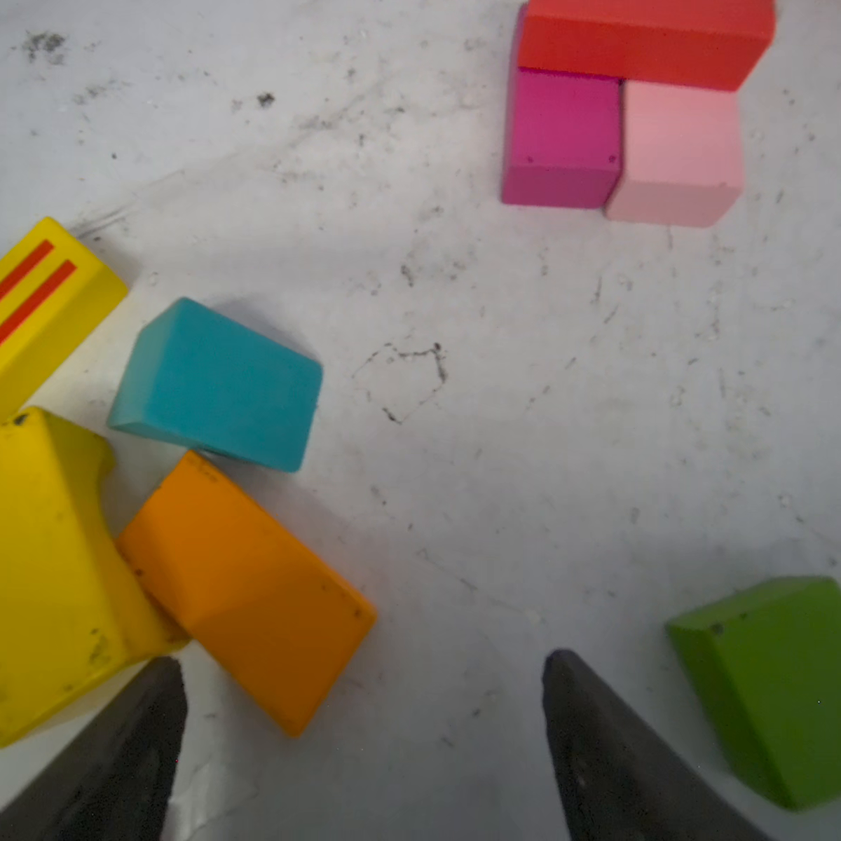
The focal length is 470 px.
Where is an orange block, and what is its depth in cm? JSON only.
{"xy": [247, 589], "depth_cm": 10.5}
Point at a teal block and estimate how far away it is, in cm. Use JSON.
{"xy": [217, 386], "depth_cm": 11.5}
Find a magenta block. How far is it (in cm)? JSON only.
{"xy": [559, 139], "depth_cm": 13.1}
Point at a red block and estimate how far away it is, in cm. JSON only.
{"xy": [640, 40], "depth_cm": 12.4}
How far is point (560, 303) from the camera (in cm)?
13.2
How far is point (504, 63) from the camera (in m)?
0.16
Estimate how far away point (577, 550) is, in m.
0.11
